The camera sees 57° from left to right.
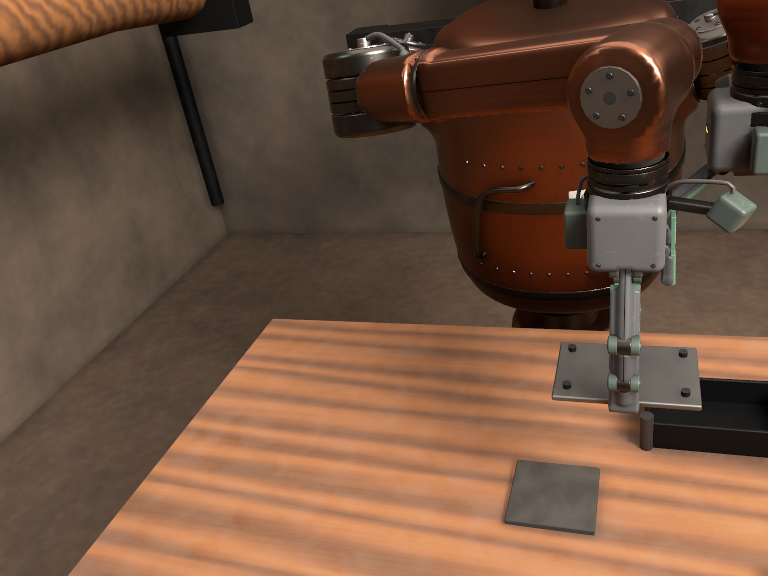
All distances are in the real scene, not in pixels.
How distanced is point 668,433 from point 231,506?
0.55 metres

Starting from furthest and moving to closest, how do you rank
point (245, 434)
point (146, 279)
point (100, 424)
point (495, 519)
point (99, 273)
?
1. point (146, 279)
2. point (99, 273)
3. point (100, 424)
4. point (245, 434)
5. point (495, 519)

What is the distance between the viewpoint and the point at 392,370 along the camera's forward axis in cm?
111.7

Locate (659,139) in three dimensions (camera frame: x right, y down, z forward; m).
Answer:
(0.210, -0.113, 0.542)

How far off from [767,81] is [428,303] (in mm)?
2301

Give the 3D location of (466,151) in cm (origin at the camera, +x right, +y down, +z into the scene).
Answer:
(12.8, -21.1, 110.2)

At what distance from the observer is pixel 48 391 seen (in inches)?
105.54

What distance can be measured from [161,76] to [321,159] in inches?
32.18

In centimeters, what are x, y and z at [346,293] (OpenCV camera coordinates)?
(-16.0, 2.3, 303.3)

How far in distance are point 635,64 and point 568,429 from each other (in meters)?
0.56

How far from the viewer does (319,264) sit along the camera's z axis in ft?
10.89

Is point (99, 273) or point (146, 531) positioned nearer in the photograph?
point (146, 531)

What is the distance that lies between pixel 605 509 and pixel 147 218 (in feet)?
9.12

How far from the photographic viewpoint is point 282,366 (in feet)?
3.86

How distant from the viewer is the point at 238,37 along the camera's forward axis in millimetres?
3222

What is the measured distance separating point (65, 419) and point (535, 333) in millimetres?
2012

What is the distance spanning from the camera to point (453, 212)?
4.000 ft

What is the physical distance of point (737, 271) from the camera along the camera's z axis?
8.848 ft

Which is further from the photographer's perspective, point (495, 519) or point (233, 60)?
point (233, 60)

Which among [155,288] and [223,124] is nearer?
[155,288]

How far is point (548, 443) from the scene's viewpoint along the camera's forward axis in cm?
92.2

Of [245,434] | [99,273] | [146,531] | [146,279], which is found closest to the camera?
[146,531]

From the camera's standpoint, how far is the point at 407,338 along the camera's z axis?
1.19 m
